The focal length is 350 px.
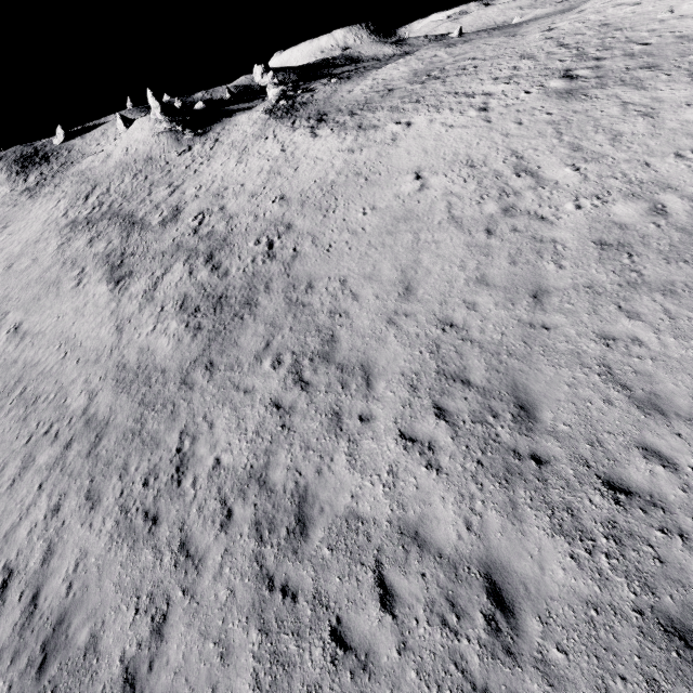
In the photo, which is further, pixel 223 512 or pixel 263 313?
pixel 263 313

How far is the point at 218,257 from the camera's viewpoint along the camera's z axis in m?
18.0

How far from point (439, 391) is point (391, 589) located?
463cm

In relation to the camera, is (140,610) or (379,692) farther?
(140,610)

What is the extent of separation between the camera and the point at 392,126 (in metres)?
23.6

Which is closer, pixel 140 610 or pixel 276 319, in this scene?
pixel 140 610

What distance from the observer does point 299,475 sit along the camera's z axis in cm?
860

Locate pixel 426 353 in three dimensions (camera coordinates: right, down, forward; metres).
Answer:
(2.36, 0.21, 10.27)

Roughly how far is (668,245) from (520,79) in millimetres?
17595

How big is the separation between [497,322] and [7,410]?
19.0 m

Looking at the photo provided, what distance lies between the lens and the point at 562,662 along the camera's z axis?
17.0 ft

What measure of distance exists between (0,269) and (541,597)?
3915 cm

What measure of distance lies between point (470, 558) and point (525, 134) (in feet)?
63.2

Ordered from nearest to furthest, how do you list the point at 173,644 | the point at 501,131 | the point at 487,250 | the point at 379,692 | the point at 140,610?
the point at 379,692 < the point at 173,644 < the point at 140,610 < the point at 487,250 < the point at 501,131

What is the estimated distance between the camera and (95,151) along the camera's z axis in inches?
2037

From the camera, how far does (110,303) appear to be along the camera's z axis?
58.7 ft

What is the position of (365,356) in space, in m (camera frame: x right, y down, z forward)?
(0.59, 0.32, 10.81)

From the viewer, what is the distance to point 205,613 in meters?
6.94

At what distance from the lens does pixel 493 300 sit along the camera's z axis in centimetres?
1102

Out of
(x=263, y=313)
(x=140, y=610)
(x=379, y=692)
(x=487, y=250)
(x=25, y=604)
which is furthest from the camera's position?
(x=263, y=313)

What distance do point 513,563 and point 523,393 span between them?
3854 mm

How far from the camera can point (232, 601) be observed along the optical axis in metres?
6.98

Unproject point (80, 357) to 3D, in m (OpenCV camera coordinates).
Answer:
(-11.70, 0.50, 15.25)
